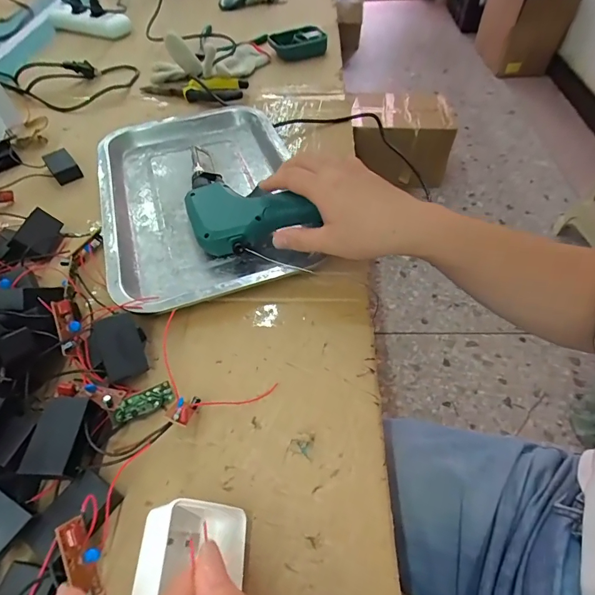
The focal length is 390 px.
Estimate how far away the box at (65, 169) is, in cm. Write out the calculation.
Opposite edges: (53, 151), (73, 181)
Actual size: about 4.3 cm
Size in pixels = sqrt((73 - 53)^2 + (181 - 151)^2) = 36 px
Distance from the camera = focal length * actual size / size in pixels = 390 * 4.3 / 36 = 46.6 cm
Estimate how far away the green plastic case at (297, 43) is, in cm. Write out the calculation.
Opposite edges: (272, 48), (327, 35)
Actual size: about 9.5 cm
Size in pixels = sqrt((327 - 272)^2 + (48 - 35)^2) = 57 px
Distance from the camera = focal length * actual size / size in pixels = 390 * 9.5 / 57 = 65.0 cm
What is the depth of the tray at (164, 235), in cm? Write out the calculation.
Opposite edges: (192, 115), (192, 305)
Actual size: about 20.4 cm
Size in pixels = 305 - 115 = 190 px
Distance from the camera = focal length * actual size / size in pixels = 390 * 20.4 / 190 = 41.9 cm
